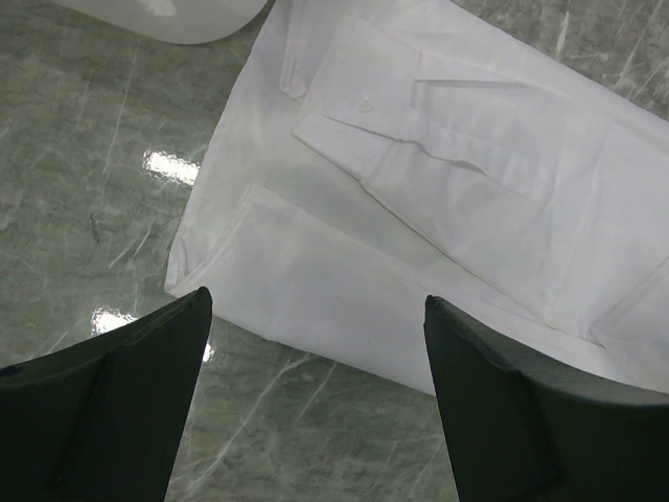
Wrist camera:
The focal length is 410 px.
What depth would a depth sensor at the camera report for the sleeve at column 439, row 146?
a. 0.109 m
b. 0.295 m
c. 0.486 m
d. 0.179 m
b
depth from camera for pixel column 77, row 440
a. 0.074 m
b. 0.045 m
a
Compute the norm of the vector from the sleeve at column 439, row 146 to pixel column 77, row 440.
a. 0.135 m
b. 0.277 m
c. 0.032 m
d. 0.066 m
b
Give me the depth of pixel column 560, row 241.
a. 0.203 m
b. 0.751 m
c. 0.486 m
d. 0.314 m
d
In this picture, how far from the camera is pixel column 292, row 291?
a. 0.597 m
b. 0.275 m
b
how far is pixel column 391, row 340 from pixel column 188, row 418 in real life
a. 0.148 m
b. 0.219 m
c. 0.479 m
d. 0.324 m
a
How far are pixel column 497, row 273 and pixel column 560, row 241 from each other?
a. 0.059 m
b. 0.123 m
a
